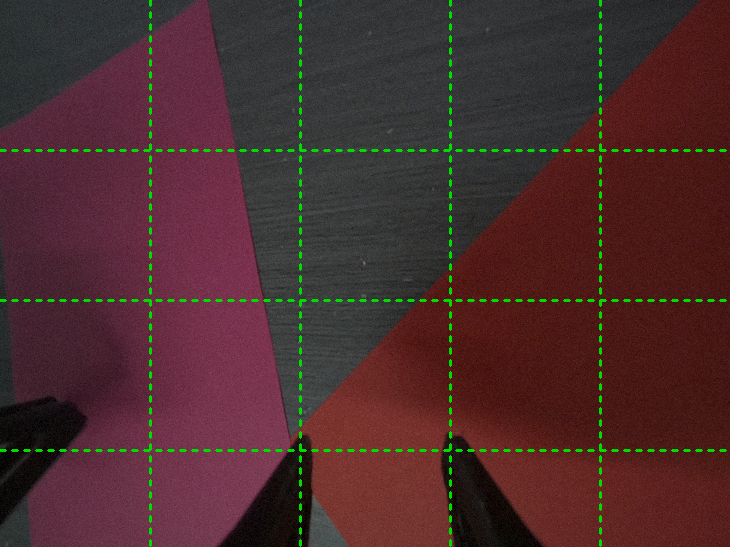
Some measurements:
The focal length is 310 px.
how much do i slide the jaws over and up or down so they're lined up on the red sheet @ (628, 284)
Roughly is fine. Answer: Right: 9 cm; up: 4 cm
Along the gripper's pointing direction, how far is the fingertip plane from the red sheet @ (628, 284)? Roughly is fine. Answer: 4 cm
